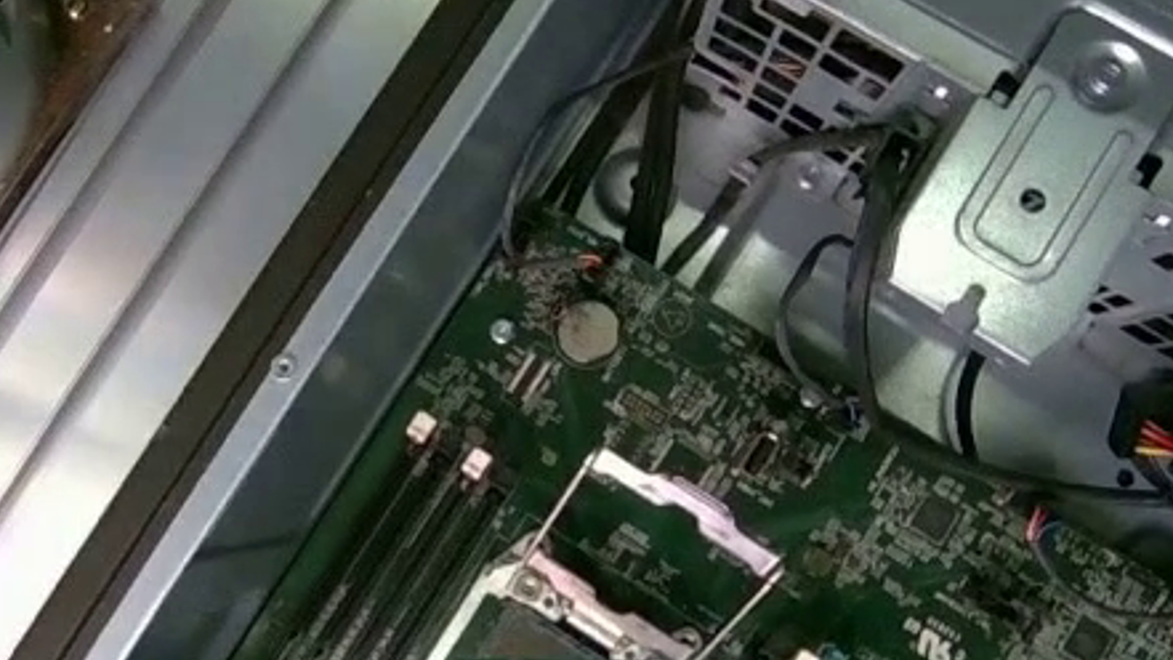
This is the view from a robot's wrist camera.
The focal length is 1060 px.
(1) gripper aperture needed for the drive cage, in centimeters? Just the number.
Solution: 4.8
(2) Which is farther away in this picture, the drive cage or the cpu cover?
Solution: cpu cover
(3) What's the overall length of the drive cage, in centimeters? Just the number.
Solution: 7.7
